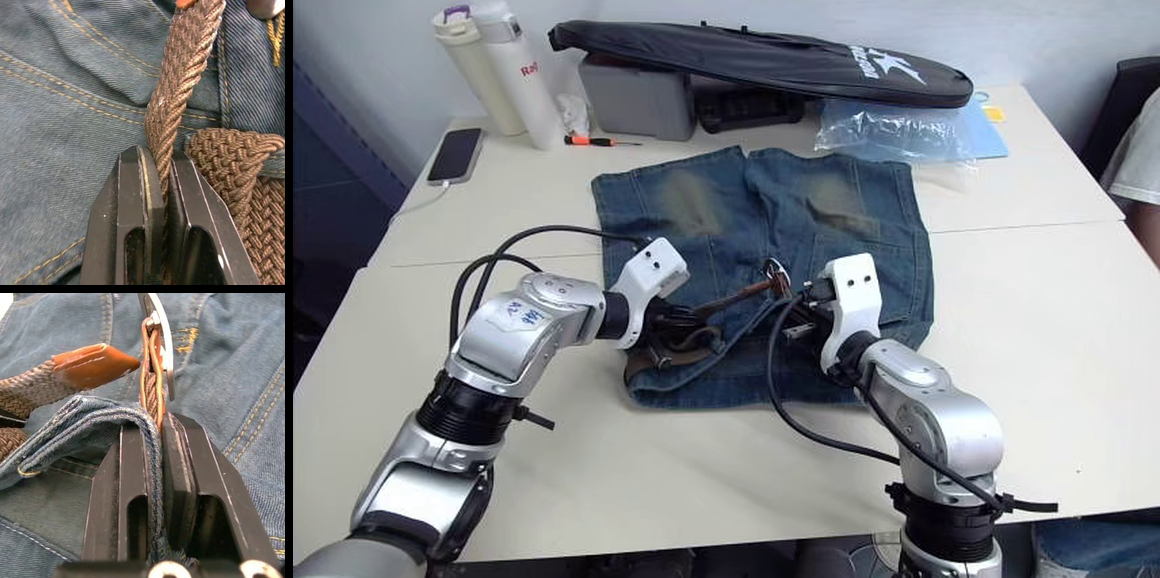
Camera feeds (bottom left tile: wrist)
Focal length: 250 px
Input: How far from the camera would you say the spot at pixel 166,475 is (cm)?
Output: about 6.5 cm
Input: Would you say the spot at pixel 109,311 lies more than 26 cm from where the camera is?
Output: no
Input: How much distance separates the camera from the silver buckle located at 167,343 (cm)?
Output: about 9.6 cm
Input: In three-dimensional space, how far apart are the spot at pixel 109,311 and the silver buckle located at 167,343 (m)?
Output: about 0.128 m
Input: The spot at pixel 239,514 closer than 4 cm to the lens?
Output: no
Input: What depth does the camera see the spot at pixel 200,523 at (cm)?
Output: about 6.2 cm
